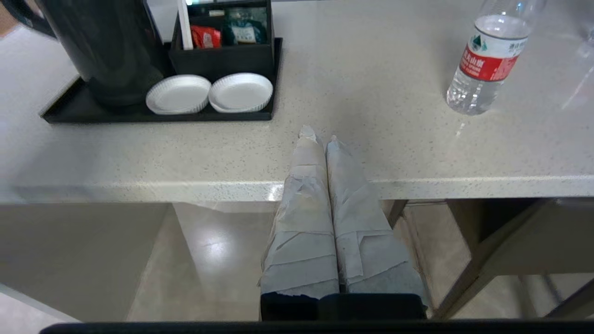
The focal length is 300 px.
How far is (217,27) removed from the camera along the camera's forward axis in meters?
0.512

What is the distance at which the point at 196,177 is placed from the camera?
1.239ft

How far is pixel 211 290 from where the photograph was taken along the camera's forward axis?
111.6cm

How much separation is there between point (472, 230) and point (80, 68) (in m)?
0.766

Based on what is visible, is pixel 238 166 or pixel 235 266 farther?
pixel 235 266

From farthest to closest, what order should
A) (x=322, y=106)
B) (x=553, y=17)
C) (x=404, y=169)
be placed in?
1. (x=553, y=17)
2. (x=322, y=106)
3. (x=404, y=169)

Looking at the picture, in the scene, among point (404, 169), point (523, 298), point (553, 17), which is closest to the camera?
point (404, 169)

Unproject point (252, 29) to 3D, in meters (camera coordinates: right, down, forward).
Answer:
(-0.076, -0.226, 0.484)

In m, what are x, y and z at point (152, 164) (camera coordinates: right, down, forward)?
(-0.193, -0.006, 0.395)

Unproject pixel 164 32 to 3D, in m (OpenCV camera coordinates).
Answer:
(-0.294, -0.299, 0.652)

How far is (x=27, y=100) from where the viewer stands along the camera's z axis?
1.655ft

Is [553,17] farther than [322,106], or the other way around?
[553,17]

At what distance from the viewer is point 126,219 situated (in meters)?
1.078

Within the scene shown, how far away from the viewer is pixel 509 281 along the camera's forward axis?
1.089m

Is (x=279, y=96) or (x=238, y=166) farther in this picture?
(x=279, y=96)

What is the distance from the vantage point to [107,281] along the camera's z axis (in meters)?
0.966

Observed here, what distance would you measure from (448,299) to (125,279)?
1.039 meters

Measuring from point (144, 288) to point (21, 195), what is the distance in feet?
2.896

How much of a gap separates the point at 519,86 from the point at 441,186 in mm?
262

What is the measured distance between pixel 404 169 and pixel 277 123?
0.189m

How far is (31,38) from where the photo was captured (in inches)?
26.21

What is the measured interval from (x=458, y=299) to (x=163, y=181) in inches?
27.60

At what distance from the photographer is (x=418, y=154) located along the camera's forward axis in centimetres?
39.2
